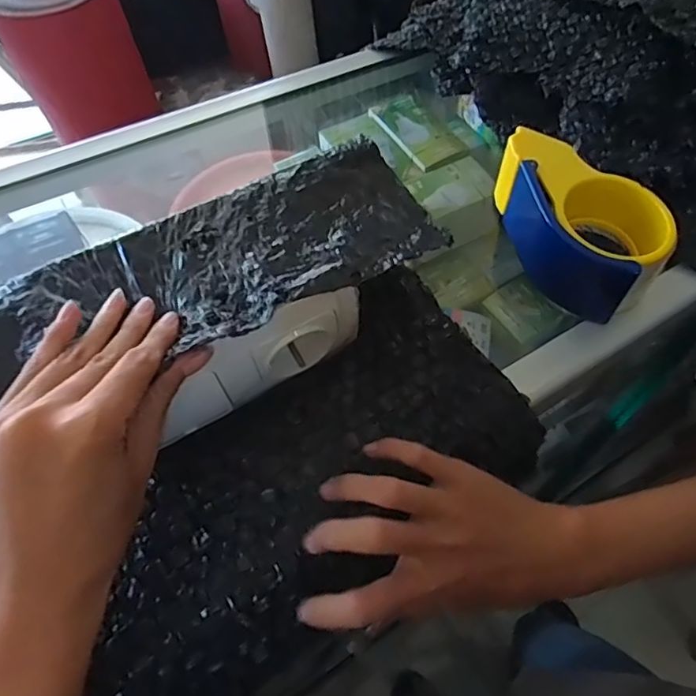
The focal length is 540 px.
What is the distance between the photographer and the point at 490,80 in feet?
1.497

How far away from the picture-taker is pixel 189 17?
1.423m

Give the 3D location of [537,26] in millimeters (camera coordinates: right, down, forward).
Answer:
(169, -287, 446)

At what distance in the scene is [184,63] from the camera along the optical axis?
1.509m

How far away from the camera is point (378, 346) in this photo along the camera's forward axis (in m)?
0.354

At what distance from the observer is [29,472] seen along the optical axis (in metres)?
0.217

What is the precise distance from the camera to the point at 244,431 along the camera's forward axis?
331 millimetres

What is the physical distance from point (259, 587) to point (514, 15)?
0.499 metres

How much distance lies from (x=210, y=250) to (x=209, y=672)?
214 millimetres

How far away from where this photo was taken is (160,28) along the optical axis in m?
1.441

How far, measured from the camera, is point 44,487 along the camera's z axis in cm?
21.8

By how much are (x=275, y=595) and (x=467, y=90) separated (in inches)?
17.11

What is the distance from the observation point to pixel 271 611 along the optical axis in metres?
0.297

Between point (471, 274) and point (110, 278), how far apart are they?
35.0cm

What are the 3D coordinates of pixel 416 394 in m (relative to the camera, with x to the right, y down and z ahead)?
(0.043, 0.028, 0.337)

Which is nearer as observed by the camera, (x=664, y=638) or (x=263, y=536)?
(x=263, y=536)

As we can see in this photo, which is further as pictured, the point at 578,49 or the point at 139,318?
the point at 578,49

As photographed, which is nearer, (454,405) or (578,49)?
(454,405)

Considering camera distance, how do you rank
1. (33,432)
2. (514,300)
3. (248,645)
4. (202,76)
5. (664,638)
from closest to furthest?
(33,432)
(248,645)
(514,300)
(664,638)
(202,76)

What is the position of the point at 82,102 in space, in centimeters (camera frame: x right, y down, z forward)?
(-57.8, -54.3, 122.5)

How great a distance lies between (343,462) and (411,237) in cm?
13.5

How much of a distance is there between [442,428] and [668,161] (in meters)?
0.295

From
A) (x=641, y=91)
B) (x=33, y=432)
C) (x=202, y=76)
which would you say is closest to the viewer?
(x=33, y=432)
